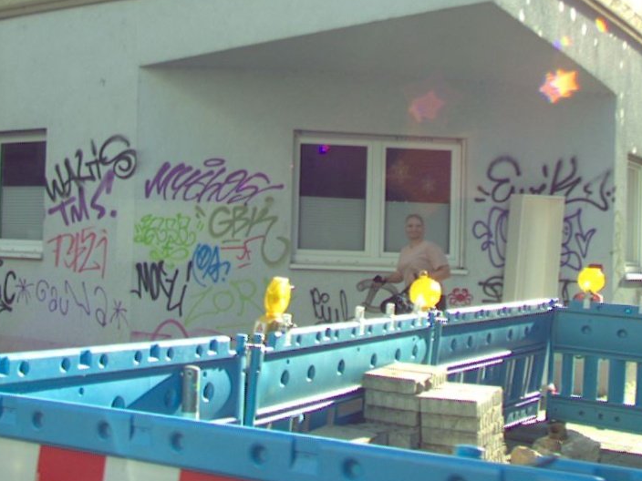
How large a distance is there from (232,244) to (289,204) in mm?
699

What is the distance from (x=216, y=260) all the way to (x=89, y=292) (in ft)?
4.34

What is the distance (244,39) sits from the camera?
823 centimetres

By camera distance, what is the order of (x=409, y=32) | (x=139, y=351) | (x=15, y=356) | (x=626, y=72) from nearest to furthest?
(x=409, y=32), (x=139, y=351), (x=15, y=356), (x=626, y=72)

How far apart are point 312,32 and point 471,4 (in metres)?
1.34

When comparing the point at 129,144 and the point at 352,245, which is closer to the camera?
the point at 129,144

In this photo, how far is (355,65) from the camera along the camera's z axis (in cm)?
910

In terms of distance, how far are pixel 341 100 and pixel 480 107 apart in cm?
148

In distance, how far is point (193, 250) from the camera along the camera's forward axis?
8.92 metres

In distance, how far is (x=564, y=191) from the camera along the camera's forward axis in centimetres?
1010

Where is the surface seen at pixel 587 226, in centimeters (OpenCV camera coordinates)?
(268, -15, 1015)

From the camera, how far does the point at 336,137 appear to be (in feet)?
31.1

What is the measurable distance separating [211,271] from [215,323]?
50cm

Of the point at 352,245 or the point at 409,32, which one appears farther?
the point at 352,245

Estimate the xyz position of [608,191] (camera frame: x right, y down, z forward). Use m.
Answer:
(2.90, -0.50, 10.21)

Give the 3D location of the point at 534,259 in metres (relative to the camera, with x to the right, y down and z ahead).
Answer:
(2.11, 0.18, 9.88)

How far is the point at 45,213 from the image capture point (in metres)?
9.27

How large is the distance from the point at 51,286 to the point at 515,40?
5.03 metres

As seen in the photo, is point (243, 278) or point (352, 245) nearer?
point (243, 278)

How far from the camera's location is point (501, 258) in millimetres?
9878

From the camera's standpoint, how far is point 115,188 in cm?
886

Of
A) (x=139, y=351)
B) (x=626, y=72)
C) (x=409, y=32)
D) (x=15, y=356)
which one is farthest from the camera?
(x=626, y=72)

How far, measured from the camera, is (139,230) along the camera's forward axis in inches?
344
